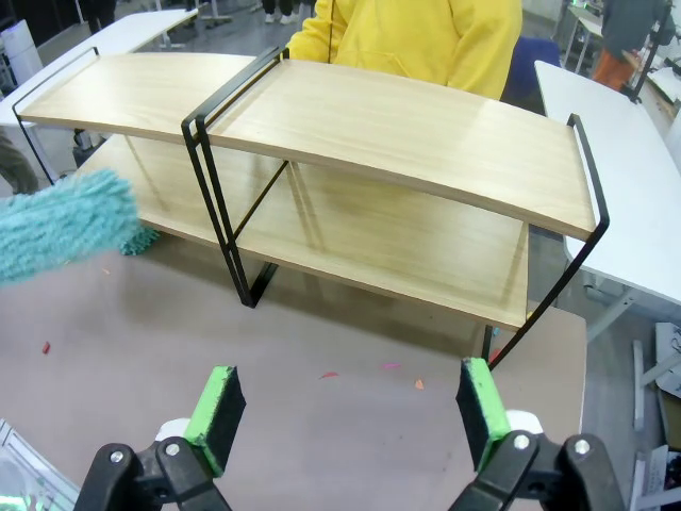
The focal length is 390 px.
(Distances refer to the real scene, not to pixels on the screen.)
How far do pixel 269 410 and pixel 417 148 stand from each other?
16.30 inches

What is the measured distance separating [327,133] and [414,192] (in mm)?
252

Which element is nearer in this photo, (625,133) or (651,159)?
(651,159)

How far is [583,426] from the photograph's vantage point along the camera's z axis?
107.4 cm

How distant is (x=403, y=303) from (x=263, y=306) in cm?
23.8

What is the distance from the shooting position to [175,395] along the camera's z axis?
0.538 meters

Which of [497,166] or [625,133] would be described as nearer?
[497,166]

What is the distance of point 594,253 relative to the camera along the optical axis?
0.707 meters

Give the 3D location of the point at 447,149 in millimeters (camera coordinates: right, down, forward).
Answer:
(104, -111, 357)

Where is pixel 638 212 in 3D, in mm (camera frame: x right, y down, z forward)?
(789, -134, 800)

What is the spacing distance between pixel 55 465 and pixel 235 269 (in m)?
0.463

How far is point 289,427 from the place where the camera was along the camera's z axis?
0.520 meters

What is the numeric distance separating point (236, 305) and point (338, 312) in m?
0.174

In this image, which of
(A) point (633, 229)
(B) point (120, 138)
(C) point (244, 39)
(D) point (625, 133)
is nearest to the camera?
(B) point (120, 138)

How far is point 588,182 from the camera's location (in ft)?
1.122

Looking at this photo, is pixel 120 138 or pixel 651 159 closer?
pixel 120 138

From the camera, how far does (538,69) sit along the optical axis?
1273 millimetres

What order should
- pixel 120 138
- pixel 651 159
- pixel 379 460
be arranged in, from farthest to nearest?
1. pixel 651 159
2. pixel 120 138
3. pixel 379 460

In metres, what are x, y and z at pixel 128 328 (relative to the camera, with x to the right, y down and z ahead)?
(-0.376, 0.115, 0.603)

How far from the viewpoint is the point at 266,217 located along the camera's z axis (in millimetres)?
542

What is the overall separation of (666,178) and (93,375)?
160.1cm

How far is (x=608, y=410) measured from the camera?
1.097 m

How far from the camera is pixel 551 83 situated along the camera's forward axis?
1.204m
